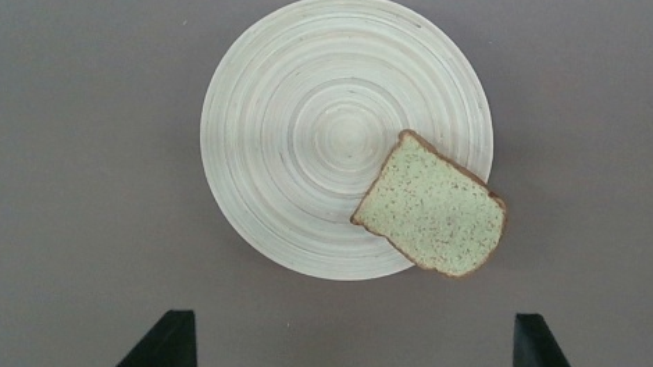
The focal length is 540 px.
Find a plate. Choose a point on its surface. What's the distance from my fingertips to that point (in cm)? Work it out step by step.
Where the fingertips would meet: pixel (358, 323), depth: about 16.4 cm
Plate: pixel (318, 129), depth: about 58.0 cm
Forward = object depth - fingertip depth = 58.0 - 16.4 = 41.6 cm
Right of the fingertips: about -6.8 cm
Down from the fingertips: about -5.2 cm
Distance = sqrt(forward^2 + right^2 + down^2) = sqrt(41.6^2 + (-6.8)^2 + (-5.2)^2) = 42.5 cm
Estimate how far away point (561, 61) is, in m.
0.573
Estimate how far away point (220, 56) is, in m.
0.574
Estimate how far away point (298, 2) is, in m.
0.565
